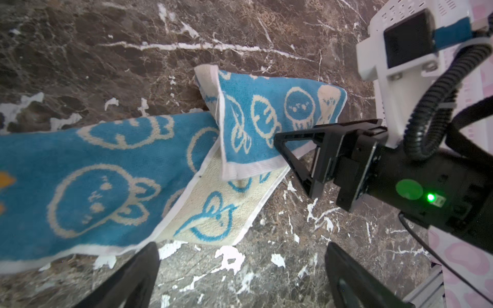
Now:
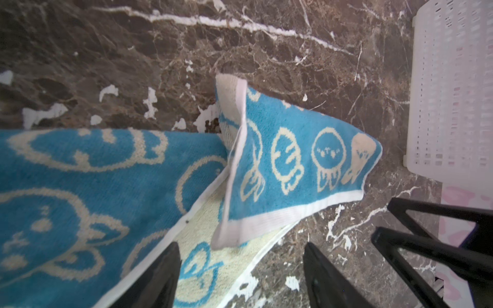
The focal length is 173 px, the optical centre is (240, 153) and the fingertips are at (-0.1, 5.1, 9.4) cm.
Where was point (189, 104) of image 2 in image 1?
[174, 108]
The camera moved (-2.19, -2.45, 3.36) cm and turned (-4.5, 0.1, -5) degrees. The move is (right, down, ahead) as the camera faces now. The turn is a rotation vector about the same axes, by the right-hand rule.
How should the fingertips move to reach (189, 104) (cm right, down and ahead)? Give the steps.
Match in image 1: (174, 108)
Lens distortion: small, but non-square pixels can throw off triangulation
Estimated depth ≈ 13.6 cm
Right of the camera ≈ -3.9 cm
Down from the camera ≈ -3.7 cm
Offset = (right, down, depth) - fingertips = (-3.9, -3.7, 13.6) - (-0.1, 5.1, 9.4) = (-3.8, -8.8, 4.2) cm
Between the fingers? no
